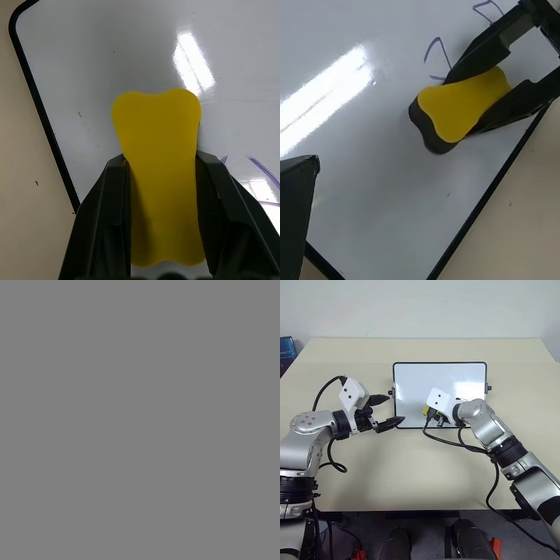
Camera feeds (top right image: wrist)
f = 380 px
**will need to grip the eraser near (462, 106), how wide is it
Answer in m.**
Around 0.029 m

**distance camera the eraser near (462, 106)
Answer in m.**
Around 0.218 m

